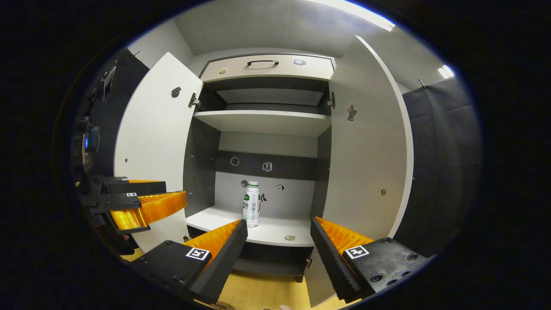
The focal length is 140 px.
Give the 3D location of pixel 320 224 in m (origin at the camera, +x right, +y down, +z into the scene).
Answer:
(0.045, 0.078, 0.123)

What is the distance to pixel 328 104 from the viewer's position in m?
0.36

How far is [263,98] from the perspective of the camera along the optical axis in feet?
1.91

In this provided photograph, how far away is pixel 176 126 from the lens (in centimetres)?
32.7

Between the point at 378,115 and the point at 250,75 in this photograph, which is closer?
the point at 378,115

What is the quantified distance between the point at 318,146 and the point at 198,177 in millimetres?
517

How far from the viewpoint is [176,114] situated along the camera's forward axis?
31.3cm

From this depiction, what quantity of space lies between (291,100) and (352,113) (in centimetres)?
40.1

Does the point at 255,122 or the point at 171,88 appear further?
the point at 255,122

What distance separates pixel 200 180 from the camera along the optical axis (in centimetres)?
48.9

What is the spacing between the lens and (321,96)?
0.50m

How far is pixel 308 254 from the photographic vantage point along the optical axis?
0.36 meters

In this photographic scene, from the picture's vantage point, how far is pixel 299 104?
0.61m

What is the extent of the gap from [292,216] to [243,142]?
44.0 cm

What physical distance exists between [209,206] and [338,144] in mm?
602

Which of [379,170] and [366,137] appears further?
[366,137]

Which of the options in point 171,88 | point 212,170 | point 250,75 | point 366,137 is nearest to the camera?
point 366,137

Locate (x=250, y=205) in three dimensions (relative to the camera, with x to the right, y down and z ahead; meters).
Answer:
(-0.088, 0.182, 0.437)

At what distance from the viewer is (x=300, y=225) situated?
47.9 centimetres

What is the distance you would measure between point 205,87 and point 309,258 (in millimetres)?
825

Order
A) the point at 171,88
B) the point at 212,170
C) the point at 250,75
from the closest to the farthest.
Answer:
the point at 171,88 → the point at 250,75 → the point at 212,170

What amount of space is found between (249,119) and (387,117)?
40.7 centimetres

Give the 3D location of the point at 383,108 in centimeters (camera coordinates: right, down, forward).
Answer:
(14.8, -7.8, 13.5)
